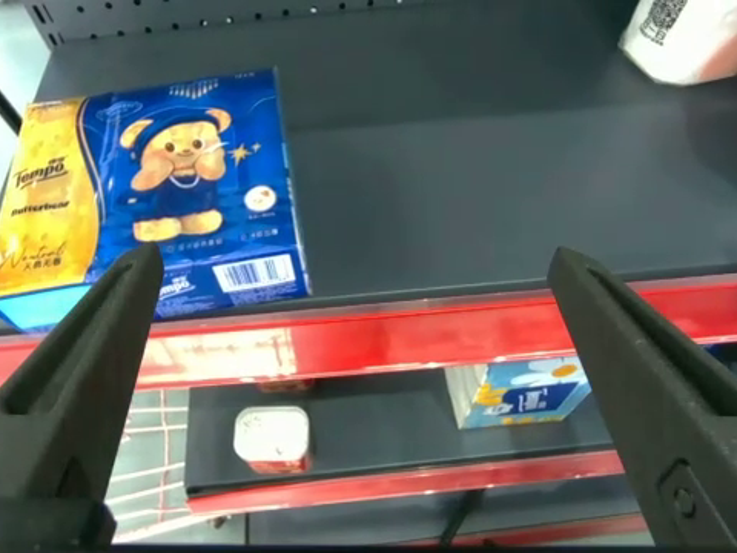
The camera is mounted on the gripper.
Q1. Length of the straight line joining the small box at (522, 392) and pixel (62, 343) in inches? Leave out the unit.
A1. 22.1

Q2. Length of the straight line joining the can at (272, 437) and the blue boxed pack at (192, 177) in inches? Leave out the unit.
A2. 15.3

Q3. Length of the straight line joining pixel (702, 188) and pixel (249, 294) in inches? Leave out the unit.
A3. 11.3

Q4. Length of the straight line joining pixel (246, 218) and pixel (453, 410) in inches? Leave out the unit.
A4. 20.4

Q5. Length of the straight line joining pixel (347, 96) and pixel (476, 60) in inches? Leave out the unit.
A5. 4.2

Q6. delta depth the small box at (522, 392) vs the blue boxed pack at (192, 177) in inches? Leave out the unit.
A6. 12.6

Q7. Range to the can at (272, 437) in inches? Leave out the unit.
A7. 22.4

